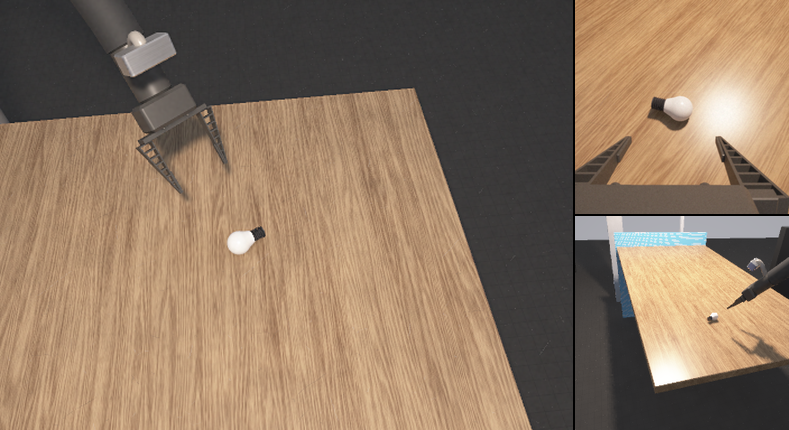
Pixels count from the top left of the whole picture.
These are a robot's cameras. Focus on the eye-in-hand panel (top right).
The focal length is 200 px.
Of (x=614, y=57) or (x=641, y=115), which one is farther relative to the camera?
(x=614, y=57)

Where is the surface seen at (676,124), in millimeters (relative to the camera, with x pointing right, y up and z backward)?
(-7, -23, -261)

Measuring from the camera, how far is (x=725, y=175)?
0.234m

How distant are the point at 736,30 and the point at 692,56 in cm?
9.4

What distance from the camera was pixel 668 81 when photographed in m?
0.289

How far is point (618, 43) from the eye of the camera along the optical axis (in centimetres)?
31.8

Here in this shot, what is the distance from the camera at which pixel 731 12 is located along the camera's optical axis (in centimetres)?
35.2

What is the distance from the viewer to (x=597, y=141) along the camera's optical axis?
0.250 meters

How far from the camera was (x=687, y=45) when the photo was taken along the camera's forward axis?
0.318 metres

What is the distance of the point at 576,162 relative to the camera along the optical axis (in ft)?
0.782

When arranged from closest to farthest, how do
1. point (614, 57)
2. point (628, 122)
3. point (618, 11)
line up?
point (628, 122) < point (614, 57) < point (618, 11)

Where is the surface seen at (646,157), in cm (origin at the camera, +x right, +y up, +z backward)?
(-4.3, -6.1, -24.2)

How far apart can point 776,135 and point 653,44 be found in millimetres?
225

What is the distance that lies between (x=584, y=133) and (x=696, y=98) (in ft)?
0.503

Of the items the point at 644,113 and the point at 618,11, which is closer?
the point at 644,113

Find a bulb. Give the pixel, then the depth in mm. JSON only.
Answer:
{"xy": [674, 107], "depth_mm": 239}

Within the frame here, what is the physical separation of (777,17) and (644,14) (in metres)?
0.233

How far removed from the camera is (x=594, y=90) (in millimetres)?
281
